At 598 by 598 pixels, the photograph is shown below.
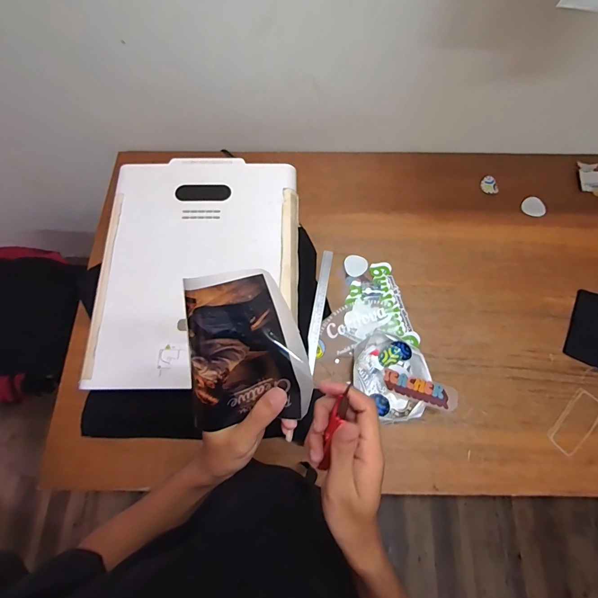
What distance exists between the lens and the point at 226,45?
78.0 centimetres

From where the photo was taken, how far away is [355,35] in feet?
2.66

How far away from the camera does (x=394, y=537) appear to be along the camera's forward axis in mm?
1340

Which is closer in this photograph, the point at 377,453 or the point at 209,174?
the point at 377,453

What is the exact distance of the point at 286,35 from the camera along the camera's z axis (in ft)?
2.60

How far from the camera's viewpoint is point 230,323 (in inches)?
10.37

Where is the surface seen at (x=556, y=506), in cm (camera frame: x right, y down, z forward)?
(105.8, 85.4, 140.6)

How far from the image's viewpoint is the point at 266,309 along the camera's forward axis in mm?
266

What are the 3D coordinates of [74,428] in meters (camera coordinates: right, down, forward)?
(-0.491, 0.283, 0.749)

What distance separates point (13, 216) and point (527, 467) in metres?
2.16

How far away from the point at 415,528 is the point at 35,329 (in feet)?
5.54

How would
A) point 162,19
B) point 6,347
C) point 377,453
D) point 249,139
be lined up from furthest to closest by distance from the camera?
point 6,347, point 249,139, point 162,19, point 377,453

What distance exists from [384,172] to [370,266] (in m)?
0.32

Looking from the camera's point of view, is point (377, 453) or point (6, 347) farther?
point (6, 347)

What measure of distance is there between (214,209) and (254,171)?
13.3 centimetres

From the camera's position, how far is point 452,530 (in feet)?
4.57

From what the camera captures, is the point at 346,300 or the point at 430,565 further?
the point at 430,565

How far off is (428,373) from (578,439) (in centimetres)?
36.2

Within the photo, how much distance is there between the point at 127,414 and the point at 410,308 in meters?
0.70

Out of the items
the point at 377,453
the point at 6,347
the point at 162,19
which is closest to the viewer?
the point at 377,453

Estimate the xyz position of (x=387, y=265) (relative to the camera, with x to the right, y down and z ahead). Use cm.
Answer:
(23.1, -8.8, 89.8)

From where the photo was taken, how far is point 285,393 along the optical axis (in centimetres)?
28.8

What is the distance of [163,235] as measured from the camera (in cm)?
72.3
